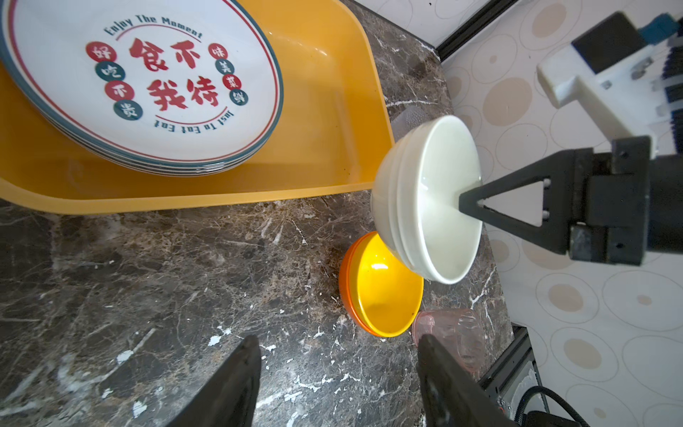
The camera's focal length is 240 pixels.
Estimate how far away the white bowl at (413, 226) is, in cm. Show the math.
Actual span ≈ 9.8 cm
Opposite edges: (424, 124), (428, 278)
Span in the image = √((428 - 424)² + (278 - 124)²) = 154 px
Distance = focal length × actual span / span in the image = 240 × 9.8 / 154 = 15.3 cm
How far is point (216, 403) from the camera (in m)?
0.063
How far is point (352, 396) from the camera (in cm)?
29.1
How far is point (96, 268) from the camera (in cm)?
18.9
